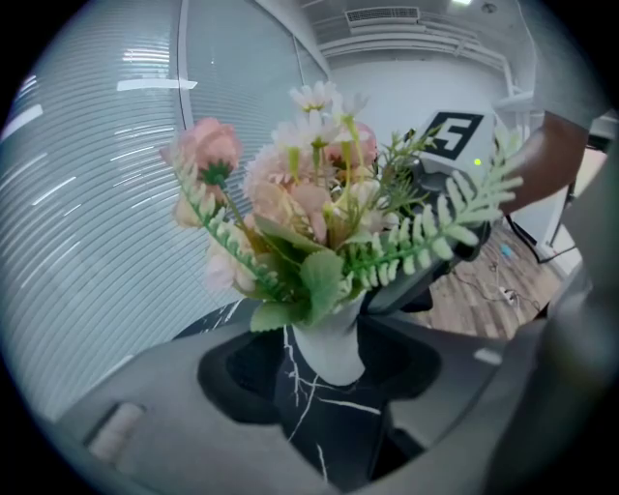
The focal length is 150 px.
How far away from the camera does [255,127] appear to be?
569 mm

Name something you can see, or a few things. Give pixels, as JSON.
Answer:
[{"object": "vase", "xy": [329, 346]}]

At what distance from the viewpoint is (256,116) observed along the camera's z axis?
21.94 inches
